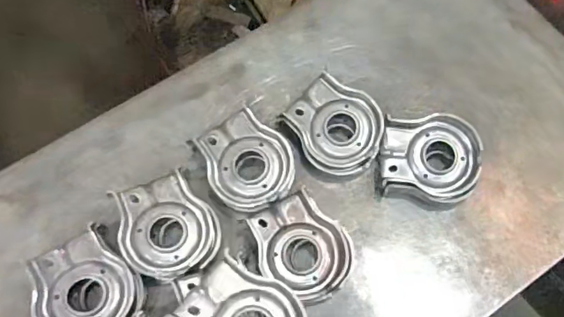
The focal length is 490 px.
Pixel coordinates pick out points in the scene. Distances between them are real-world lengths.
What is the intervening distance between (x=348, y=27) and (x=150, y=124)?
309mm

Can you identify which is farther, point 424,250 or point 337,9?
point 337,9

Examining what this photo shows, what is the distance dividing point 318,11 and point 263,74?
0.13m

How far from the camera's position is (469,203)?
0.61m

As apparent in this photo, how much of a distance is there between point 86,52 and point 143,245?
1360mm

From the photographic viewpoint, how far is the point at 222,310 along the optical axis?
1.582 feet

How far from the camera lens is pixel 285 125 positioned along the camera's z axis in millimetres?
657

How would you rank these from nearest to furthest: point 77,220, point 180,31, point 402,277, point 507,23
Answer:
point 402,277 → point 77,220 → point 507,23 → point 180,31

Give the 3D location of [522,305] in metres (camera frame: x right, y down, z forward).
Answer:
(0.644, 0.393, 1.240)

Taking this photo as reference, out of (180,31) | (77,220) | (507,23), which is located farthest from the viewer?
(180,31)

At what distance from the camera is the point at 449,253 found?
1.939ft

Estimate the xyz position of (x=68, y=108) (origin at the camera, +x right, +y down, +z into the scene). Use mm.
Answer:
(-735, -170, 1799)

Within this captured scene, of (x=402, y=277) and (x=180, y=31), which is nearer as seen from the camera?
(x=402, y=277)

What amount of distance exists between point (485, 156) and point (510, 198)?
0.06 m

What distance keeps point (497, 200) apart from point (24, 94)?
1.65m

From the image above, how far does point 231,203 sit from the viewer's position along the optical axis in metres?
0.60

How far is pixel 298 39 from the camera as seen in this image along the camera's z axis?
71.9 centimetres

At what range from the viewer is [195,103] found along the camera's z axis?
27.13 inches

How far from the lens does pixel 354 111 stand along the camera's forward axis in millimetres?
631

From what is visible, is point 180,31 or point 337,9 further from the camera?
point 180,31

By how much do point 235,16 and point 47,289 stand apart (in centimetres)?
102.3

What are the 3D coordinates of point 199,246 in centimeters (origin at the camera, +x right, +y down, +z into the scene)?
(-9.7, 10.6, 59.6)

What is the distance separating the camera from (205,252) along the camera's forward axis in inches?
22.99
